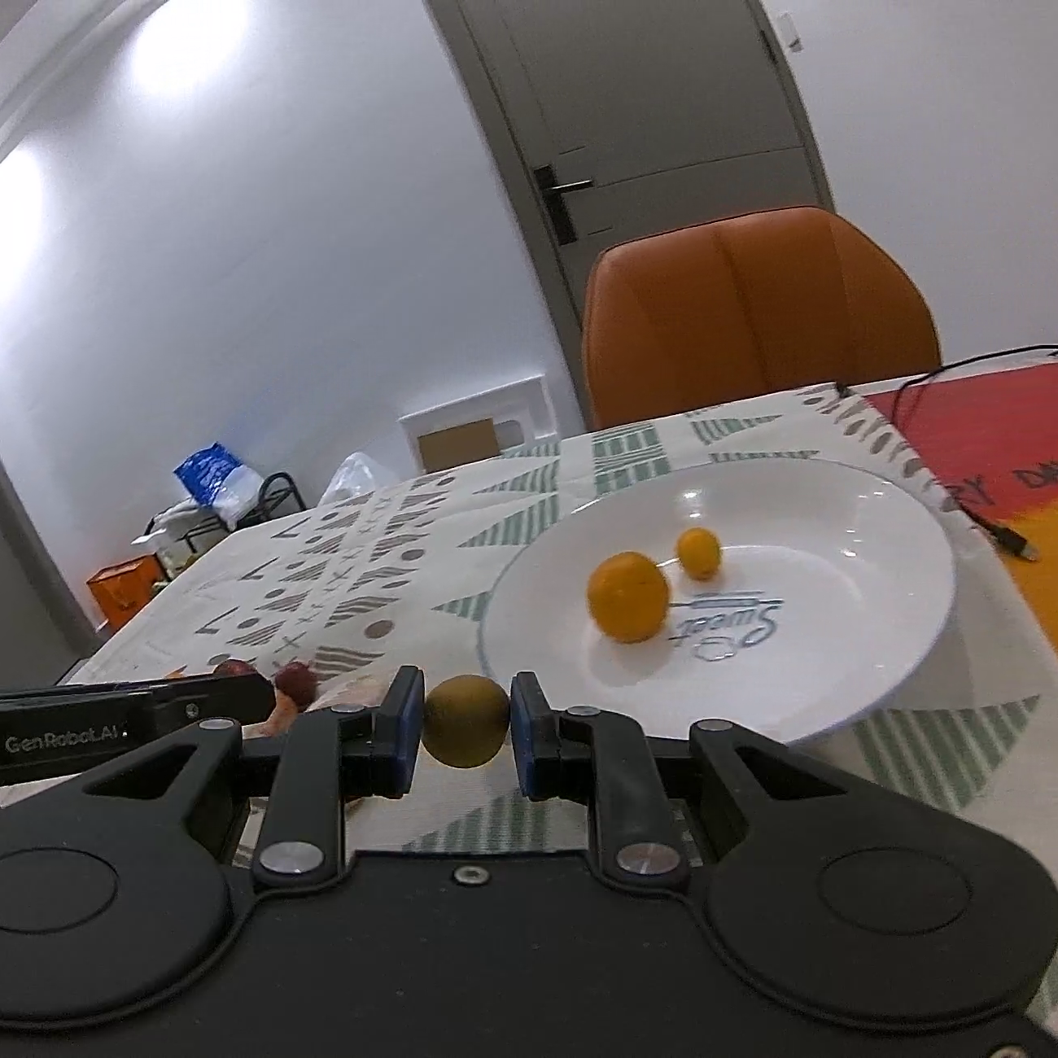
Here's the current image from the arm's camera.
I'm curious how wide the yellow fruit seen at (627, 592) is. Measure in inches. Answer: 1.4 inches
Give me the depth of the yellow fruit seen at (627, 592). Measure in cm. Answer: 25.3 centimeters
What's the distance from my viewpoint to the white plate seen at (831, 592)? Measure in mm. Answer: 236 millimeters
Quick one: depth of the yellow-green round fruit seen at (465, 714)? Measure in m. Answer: 0.121 meters
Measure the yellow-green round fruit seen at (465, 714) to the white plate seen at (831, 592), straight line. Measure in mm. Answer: 198 millimeters
